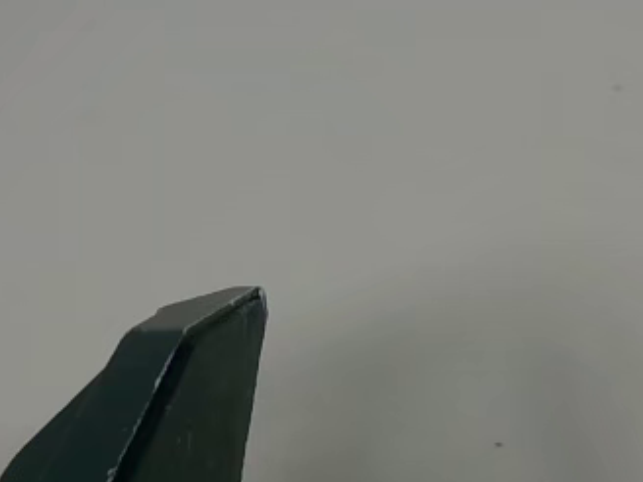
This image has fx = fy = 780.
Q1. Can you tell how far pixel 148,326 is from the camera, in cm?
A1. ~8.1 cm.

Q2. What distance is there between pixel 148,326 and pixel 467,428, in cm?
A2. ~9.5 cm.

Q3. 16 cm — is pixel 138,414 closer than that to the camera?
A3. Yes.

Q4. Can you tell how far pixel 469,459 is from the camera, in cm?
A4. ~15.2 cm.

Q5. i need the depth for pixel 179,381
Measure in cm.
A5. ~7.4 cm.

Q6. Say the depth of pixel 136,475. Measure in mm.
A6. ~65 mm.

